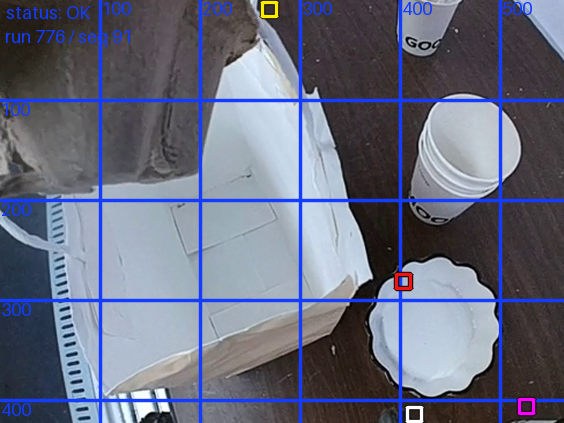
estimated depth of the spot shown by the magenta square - 0.339 metres
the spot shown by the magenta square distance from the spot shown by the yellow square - 0.652 metres
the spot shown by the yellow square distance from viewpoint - 0.573 metres
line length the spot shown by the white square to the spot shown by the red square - 0.141 metres
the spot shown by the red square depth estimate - 0.379 metres
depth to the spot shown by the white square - 0.351 metres
